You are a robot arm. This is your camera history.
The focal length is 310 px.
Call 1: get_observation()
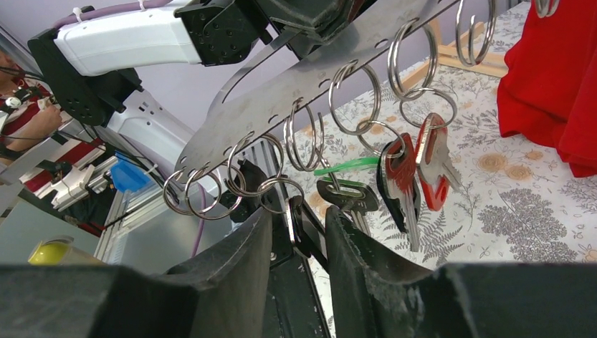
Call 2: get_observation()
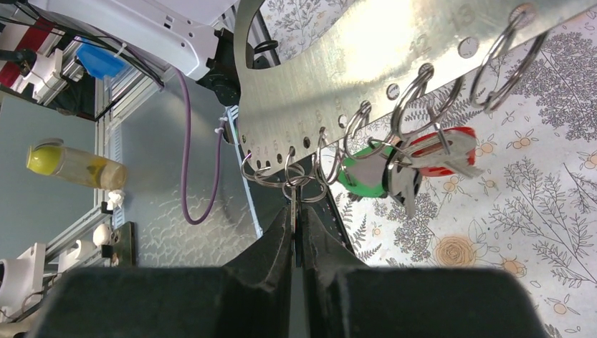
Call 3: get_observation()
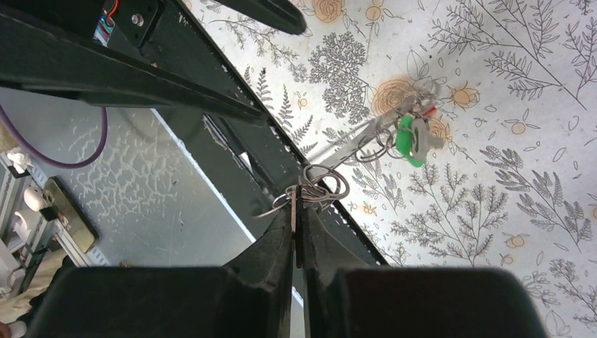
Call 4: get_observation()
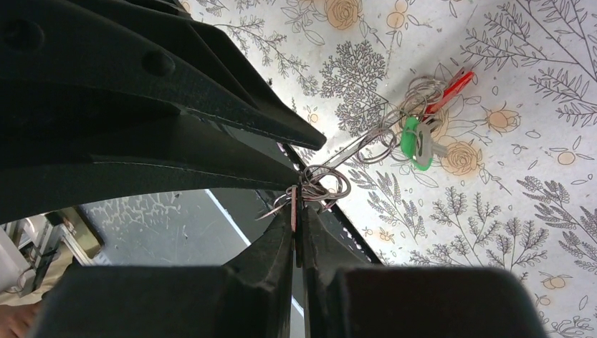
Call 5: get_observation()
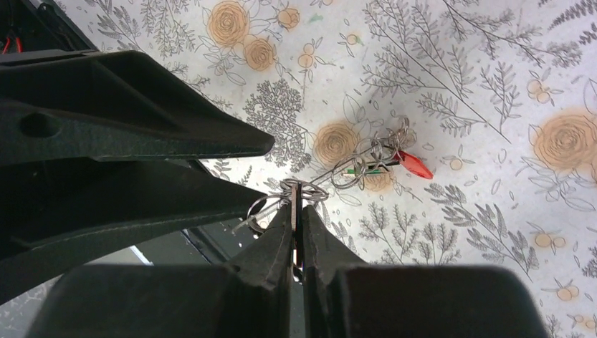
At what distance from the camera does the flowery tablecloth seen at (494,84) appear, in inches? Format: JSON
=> {"answer_in": 9.2}
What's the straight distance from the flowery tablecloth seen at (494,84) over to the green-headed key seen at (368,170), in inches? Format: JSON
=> {"answer_in": 4.6}
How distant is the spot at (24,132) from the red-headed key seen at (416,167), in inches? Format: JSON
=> {"answer_in": 9.6}
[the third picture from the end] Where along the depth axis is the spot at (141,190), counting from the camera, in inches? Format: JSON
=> {"answer_in": 18.6}
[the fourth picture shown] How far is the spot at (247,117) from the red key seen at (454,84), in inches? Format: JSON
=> {"answer_in": 6.7}
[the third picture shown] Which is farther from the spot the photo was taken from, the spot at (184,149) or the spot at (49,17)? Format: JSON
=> {"answer": "spot at (184,149)"}
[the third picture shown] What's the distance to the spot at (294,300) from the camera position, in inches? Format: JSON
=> {"answer_in": 4.0}
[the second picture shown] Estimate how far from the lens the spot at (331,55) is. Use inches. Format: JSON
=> {"answer_in": 3.8}
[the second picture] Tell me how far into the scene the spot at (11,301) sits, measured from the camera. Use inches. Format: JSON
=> {"answer_in": 28.7}
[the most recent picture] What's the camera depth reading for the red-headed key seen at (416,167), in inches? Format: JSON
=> {"answer_in": 10.1}
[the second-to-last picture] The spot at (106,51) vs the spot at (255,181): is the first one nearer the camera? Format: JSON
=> {"answer": true}
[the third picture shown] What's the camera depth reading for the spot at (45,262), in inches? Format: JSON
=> {"answer_in": 28.8}
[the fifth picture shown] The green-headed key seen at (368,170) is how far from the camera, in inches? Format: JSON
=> {"answer_in": 10.5}
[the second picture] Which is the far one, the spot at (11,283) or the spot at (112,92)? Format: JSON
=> {"answer": "spot at (112,92)"}
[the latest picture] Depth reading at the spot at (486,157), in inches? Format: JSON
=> {"answer_in": 9.5}
